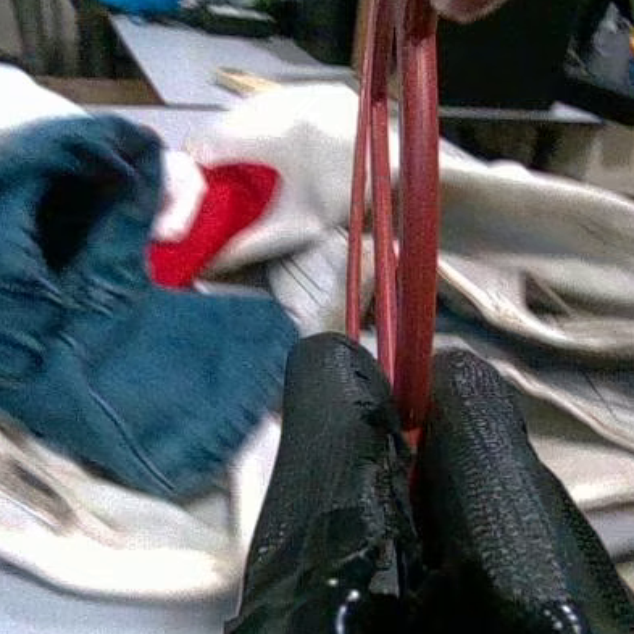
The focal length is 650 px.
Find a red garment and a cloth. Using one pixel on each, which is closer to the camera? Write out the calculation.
Red garment: at (239, 192), depth ≈ 40.1 cm
Cloth: at (13, 289), depth ≈ 22.1 cm
Comparison: 22.1 < 40.1
Answer: cloth
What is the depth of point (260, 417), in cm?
25.4
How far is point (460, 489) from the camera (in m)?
0.064
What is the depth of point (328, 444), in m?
0.067
